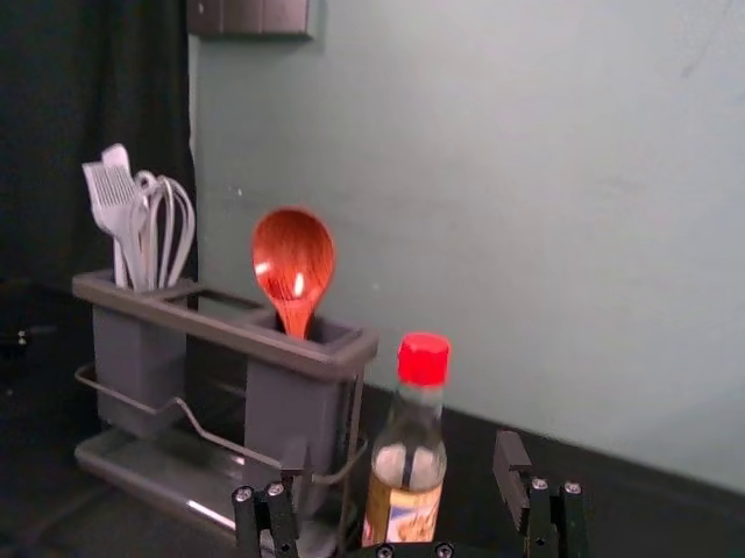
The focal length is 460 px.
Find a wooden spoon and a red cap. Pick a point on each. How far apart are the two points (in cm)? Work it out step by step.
Wooden spoon: pixel (293, 244), depth ≈ 32.0 cm
Red cap: pixel (425, 351), depth ≈ 26.0 cm
Difference across the image ≈ 10.7 cm
Depth difference = 32.0 - 26.0 = 6.0 cm
Straight-line distance = √(difference across the image² + depth difference²) = √(10.7² + 6.0²) = 12.3 cm
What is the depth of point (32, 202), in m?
0.79
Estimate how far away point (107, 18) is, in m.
0.80
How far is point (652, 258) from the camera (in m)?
0.70
